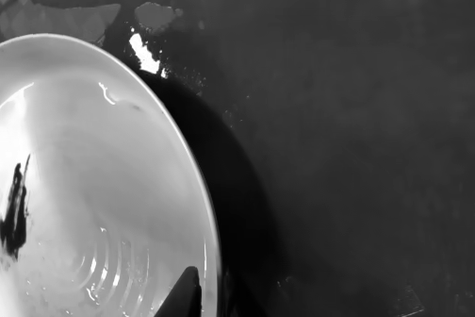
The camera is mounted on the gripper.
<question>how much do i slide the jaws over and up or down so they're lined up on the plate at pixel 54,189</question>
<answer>Move the gripper 0.07 metres to the left and 0.00 metres up.</answer>
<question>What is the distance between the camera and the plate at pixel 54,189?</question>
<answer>The depth is 0.14 metres.</answer>
